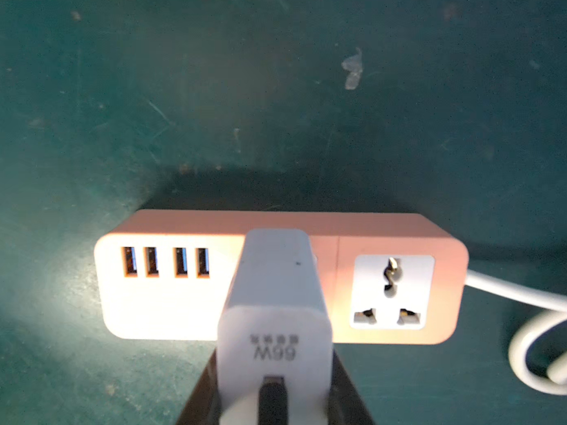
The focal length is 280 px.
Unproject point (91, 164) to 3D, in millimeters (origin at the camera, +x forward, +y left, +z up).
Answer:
(131, 96, 22)

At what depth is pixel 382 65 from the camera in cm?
12.8

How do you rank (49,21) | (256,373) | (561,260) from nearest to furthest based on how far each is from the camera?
(256,373) < (49,21) < (561,260)

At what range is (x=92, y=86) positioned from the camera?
0.402 feet

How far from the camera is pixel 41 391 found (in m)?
0.163

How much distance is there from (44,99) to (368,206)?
6.51 inches

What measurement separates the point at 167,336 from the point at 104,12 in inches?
5.39

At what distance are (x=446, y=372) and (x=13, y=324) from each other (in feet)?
0.839

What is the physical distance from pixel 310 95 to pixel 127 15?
0.088 m

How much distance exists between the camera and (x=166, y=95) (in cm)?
12.5

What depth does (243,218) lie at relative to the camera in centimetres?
12.8

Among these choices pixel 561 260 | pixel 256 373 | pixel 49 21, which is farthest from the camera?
pixel 561 260

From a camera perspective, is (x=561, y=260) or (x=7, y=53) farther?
(x=561, y=260)

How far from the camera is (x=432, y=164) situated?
14.0cm

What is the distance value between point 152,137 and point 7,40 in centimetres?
7.4

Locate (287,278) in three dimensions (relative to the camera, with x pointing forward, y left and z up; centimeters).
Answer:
(7.3, -0.1, -1.6)

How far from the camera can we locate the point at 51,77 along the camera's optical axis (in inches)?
4.75

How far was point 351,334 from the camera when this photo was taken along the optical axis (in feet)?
0.406

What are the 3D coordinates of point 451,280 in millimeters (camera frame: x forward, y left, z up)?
(121, -70, -26)

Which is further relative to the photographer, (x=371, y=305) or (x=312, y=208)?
(x=312, y=208)

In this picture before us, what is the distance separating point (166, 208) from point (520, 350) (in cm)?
20.6

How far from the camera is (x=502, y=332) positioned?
167 mm
